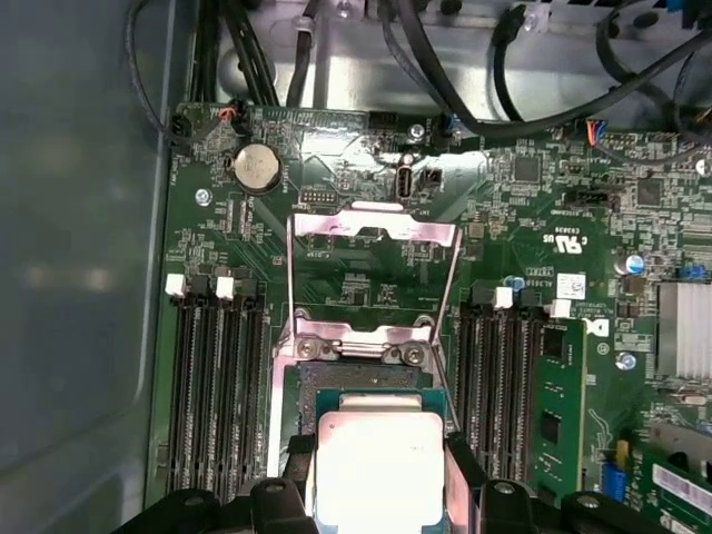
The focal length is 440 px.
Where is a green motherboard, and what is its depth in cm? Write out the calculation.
Location: (535, 297)
Endpoints: (160, 304), (657, 319)
Span in pixels = √((657 - 160)² + (319 - 304)²) = 497 px
Physical span ≈ 22.5 cm
Depth = focal length · physical span / span in pixels = 440 · 22.5 / 497 = 19.9 cm
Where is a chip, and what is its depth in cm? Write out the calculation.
Location: (550, 427)
Endpoints: (550, 414), (550, 442)
Span in pixels = 442 - 414 = 28 px
Physical span ≈ 1.1 cm
Depth = focal length · physical span / span in pixels = 440 · 1.1 / 28 = 17.3 cm
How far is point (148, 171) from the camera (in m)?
0.184
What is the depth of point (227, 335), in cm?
19.3
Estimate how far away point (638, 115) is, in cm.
21.6
